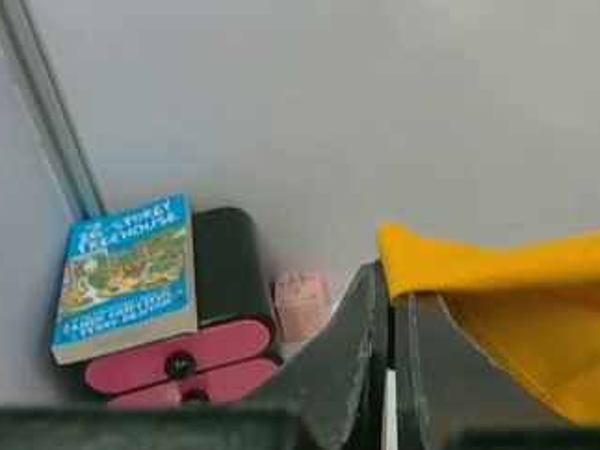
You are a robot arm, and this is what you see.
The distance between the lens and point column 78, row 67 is 78.7 centimeters.
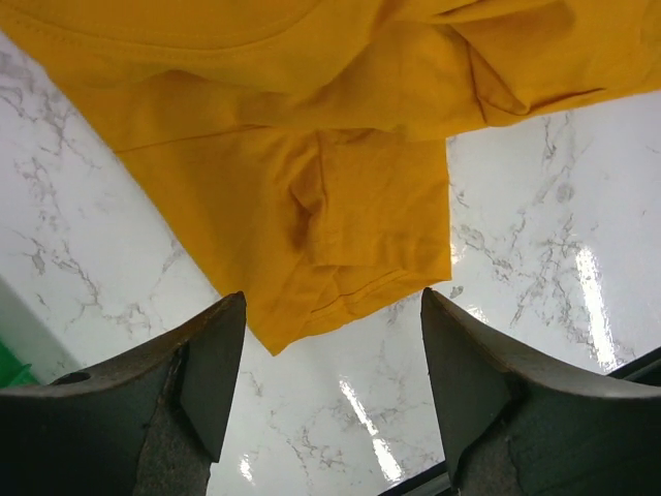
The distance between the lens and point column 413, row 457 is 31.2 centimeters.
